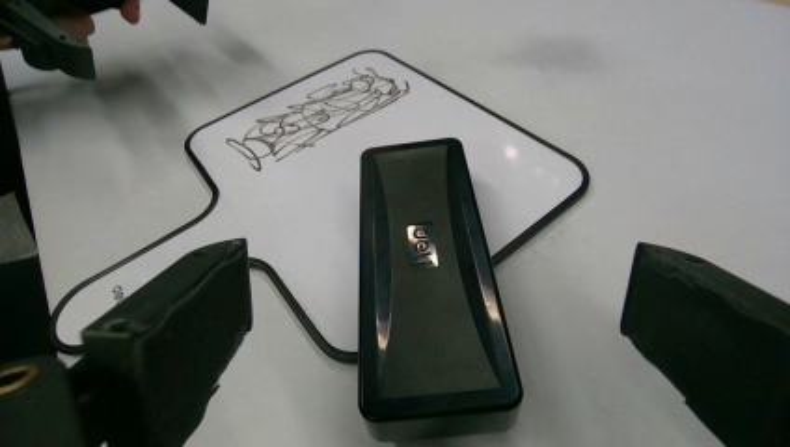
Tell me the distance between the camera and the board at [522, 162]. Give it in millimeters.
The distance from the camera to the board at [522, 162] is 218 millimeters.
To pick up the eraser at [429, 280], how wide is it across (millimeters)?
Side to side, the width of the eraser at [429, 280] is about 47 millimeters.
